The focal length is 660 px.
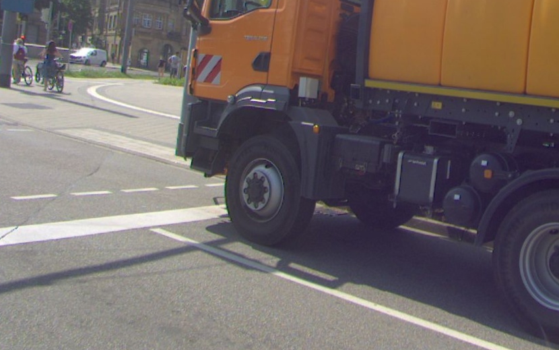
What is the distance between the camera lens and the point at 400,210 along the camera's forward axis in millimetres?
7771

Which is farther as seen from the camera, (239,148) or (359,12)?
(239,148)

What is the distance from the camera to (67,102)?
21.0 metres

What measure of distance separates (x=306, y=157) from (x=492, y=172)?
1789 mm

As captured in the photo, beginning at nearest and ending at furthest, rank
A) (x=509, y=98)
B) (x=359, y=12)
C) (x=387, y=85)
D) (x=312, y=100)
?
(x=509, y=98) < (x=387, y=85) < (x=312, y=100) < (x=359, y=12)

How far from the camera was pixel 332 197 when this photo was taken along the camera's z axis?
621 cm

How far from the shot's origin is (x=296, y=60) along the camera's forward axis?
6364mm

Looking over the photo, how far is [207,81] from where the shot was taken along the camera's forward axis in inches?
282

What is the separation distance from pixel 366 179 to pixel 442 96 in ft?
3.56

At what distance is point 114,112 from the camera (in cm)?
1903

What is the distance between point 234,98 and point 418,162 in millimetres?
2100

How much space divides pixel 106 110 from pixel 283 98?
14.2m

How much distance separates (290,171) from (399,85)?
1.43m

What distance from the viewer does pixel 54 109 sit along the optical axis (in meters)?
19.0

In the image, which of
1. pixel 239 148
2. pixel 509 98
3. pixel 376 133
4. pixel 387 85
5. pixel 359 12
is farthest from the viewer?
pixel 239 148

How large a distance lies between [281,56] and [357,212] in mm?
2541

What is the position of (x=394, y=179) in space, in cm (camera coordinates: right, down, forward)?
(101, 5, 586)

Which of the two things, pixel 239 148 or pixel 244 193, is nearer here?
pixel 244 193

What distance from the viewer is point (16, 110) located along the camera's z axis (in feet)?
59.2

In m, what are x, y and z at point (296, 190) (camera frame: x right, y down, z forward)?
(0.16, 0.14, 6.26)

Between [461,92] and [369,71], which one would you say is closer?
[461,92]

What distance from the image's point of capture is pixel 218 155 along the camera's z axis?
7.62 metres

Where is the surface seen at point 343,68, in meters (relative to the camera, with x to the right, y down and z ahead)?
(0.64, -1.03, 6.69)
